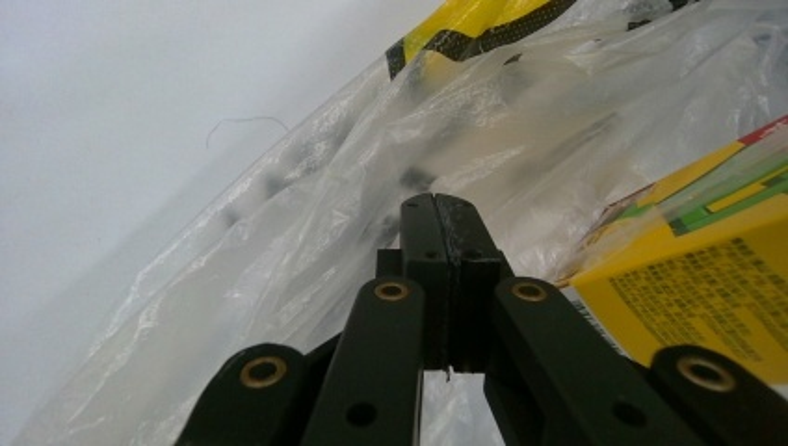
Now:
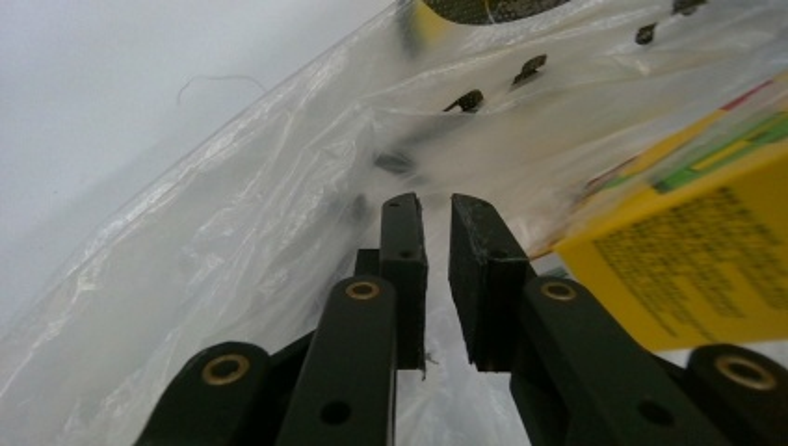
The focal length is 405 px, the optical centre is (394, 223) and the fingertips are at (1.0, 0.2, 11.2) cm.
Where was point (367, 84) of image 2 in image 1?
[379, 114]
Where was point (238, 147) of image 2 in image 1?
[266, 181]
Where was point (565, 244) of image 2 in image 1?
[582, 277]
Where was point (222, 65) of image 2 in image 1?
[247, 108]
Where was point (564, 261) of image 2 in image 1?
[579, 294]
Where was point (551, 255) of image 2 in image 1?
[568, 287]
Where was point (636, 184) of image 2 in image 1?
[655, 218]
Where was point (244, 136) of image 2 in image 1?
[271, 171]
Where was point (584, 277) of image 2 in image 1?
[600, 311]
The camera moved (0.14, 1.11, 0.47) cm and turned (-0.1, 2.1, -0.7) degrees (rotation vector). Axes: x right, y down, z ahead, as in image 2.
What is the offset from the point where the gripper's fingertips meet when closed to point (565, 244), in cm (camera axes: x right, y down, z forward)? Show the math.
Match in image 1: (582, 277)
Lens distortion: small
With the camera's turn undone = (582, 277) rotated by (0.1, -2.1, 0.7) degrees = (564, 278)
Parallax in y = 278 - 244 = 34 px
Pixels from centre = 278 - 223 = 55 px
Depth = (focal length · move down - pixels from centre · move ahead) / parallax = (405 · 1.11 - 55 · 0.47) / 34 = (449.55 - 25.85) / 34 = 423.7 / 34 = 12.5 cm
Right of the camera = (x - centre x) · depth / focal length = (565 - 394) · 12.5 / 405 = 5.3 cm
Down from the camera = (y - centre y) · depth / focal length = (244 - 223) · 12.5 / 405 = 0.6 cm
From the fingertips = (right, down, depth) - fingertips = (5.3, 0.6, 12.5) - (1.0, 0.2, 11.2) = (4.3, 0.4, 1.3) cm
Would closing now pinch that exact spot? maybe
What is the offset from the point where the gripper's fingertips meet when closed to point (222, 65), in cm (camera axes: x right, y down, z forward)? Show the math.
Match in image 1: (247, 108)
Lens distortion: small
With the camera's turn undone = (247, 108) rotated by (0.1, -2.1, 0.7) degrees = (231, 104)
Parallax in y = 104 - 65 = 39 px
Pixels from centre = 104 - 223 = -119 px
Depth = (focal length · move down - pixels from centre · move ahead) / parallax = (405 · 1.11 - (-119) · 0.47) / 39 = (449.55 - (-55.93)) / 39 = 505.48 / 39 = 13.0 cm
Right of the camera = (x - centre x) · depth / focal length = (222 - 394) · 13.0 / 405 = -5.5 cm
Down from the camera = (y - centre y) · depth / focal length = (65 - 223) · 13.0 / 405 = -5.1 cm
From the fingertips = (right, down, depth) - fingertips = (-5.5, -5.1, 13.0) - (1.0, 0.2, 11.2) = (-6.5, -5.3, 1.8) cm
Would closing now pinch that exact spot? no
